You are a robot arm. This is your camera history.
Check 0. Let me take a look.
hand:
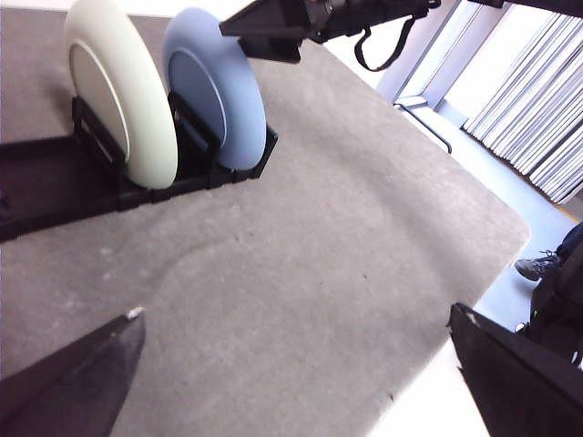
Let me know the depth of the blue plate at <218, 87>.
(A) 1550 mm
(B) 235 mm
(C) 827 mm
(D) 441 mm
D
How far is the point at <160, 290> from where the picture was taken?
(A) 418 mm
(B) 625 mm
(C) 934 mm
A
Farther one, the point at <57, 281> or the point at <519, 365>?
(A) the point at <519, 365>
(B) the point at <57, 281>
B
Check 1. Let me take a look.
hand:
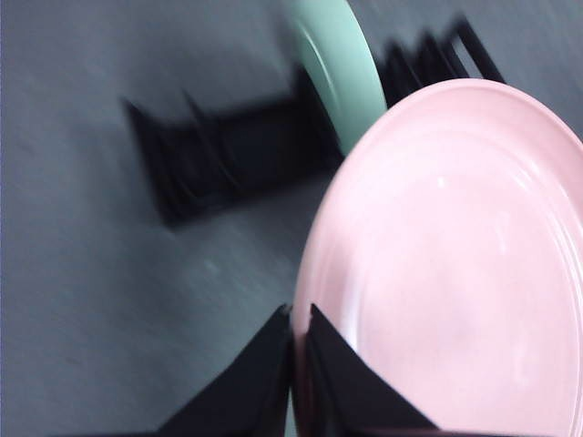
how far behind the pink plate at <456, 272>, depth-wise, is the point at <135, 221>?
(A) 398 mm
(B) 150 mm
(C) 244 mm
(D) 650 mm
C
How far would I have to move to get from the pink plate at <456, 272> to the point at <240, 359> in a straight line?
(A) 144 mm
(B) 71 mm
A
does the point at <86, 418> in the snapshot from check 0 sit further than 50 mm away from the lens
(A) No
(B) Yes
B
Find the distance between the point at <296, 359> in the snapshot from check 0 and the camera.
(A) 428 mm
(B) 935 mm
A
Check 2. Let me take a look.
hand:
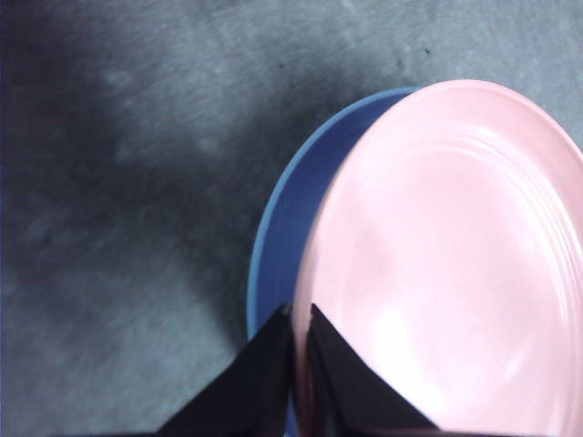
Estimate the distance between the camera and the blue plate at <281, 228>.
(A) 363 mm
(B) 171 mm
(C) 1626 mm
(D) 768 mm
B
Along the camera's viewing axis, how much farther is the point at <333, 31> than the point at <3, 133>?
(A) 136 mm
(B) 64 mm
B
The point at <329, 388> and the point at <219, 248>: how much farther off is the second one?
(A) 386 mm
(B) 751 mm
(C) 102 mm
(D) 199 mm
C
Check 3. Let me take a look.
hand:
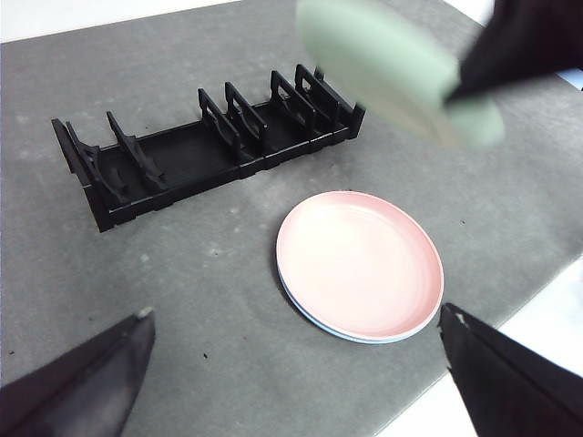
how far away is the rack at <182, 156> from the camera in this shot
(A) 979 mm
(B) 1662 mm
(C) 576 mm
C
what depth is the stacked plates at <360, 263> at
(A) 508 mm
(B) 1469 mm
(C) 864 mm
A
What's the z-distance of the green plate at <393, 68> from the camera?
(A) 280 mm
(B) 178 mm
A
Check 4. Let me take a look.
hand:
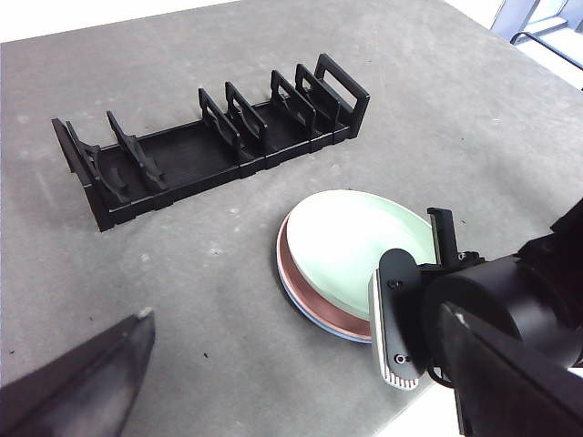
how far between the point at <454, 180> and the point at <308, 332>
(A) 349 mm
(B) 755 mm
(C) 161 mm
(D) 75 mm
A
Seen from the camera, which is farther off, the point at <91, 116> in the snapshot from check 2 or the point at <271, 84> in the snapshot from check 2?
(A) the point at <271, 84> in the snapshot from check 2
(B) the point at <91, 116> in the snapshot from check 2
A
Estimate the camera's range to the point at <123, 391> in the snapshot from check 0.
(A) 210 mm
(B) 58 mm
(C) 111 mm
C
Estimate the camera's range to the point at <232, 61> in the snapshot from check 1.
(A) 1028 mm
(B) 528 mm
B
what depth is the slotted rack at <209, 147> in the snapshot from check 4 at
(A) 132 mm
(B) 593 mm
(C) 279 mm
B
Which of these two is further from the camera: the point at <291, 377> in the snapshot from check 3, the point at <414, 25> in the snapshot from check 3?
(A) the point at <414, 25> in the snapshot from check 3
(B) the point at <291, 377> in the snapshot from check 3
A
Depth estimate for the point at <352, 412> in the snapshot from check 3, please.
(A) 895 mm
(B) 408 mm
B
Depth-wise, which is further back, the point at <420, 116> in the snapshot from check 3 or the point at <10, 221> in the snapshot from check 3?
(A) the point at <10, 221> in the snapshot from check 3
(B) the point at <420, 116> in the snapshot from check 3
A
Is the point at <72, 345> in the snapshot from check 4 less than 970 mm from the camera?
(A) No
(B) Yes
B
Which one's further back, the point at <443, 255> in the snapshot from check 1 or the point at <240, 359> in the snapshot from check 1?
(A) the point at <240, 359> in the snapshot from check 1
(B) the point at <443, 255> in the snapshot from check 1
B
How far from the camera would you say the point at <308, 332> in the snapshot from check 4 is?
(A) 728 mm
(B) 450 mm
B
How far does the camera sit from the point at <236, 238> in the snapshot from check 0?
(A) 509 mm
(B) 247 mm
A
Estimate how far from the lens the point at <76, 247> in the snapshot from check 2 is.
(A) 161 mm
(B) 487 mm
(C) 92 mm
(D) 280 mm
A
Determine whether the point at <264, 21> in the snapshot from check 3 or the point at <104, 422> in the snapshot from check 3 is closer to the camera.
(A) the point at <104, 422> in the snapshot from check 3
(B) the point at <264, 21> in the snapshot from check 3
A
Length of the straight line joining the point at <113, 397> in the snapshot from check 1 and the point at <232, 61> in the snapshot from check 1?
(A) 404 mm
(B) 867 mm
A
